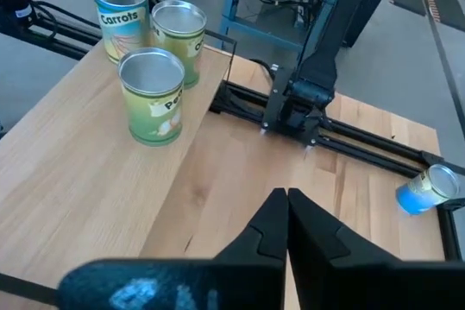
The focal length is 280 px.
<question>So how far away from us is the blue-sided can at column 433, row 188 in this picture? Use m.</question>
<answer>0.513 m.</answer>
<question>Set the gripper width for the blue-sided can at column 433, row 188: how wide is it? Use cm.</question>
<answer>6.5 cm.</answer>
